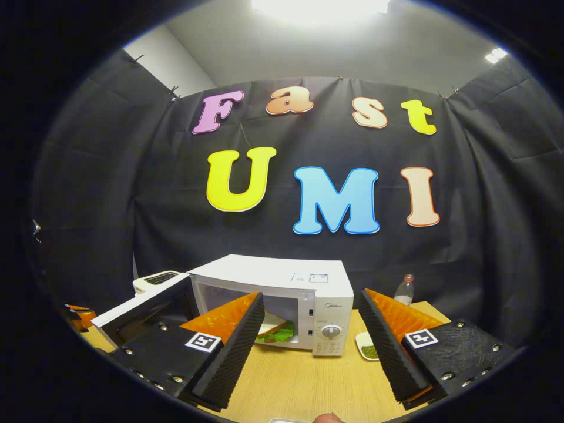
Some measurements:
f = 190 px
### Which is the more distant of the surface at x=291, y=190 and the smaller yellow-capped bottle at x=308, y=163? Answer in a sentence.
No smaller yellow-capped bottle in view, so I can't say.

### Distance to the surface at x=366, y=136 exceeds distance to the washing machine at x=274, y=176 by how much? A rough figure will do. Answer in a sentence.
I don't see a washing machine.

### Say whether the bottle at x=403, y=288 is located less than 17 centimetres from the camera that shot this. Reply YES or NO.
NO

### I want to know how far the surface at x=163, y=156 is from the camera. A rough figure will do. Answer in a sentence.
The distance between the lens and the surface at x=163, y=156 is 84 centimetres.

### Locate any food and estimate the distance from the camera (cm).
x=279, y=334, 36 centimetres

